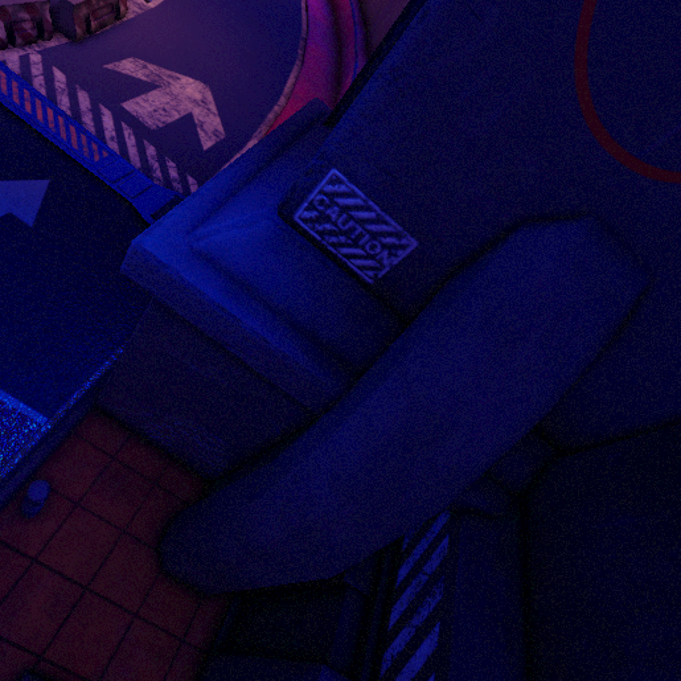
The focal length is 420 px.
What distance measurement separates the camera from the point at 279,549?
380cm

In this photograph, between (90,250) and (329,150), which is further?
(90,250)

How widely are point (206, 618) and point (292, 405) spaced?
11.6ft

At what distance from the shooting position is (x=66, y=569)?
205 inches

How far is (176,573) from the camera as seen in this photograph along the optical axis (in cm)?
560

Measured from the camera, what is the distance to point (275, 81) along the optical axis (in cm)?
1428

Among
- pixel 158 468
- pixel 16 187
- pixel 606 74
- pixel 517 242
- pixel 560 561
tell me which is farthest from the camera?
pixel 16 187

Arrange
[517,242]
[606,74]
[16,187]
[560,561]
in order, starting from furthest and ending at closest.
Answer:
[16,187] → [560,561] → [517,242] → [606,74]

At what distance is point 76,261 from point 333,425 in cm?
622

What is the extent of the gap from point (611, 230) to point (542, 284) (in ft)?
1.87

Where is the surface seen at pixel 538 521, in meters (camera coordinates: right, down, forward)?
(1.86, 1.70, 4.17)

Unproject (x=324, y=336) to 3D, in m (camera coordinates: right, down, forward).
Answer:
(-0.15, -0.04, 3.82)

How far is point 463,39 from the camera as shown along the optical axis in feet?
7.77

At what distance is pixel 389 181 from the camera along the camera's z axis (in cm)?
306

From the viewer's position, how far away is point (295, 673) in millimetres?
4119

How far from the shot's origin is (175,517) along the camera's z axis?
19.7 feet

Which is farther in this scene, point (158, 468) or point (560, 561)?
point (158, 468)

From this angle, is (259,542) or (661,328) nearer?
(661,328)

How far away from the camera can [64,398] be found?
615 centimetres

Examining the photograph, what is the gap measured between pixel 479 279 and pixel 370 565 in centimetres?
342

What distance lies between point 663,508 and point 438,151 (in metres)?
3.18

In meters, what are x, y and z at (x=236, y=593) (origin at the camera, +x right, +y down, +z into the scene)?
(-1.49, 3.55, 6.16)

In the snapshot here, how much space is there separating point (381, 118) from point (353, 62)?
16332 mm
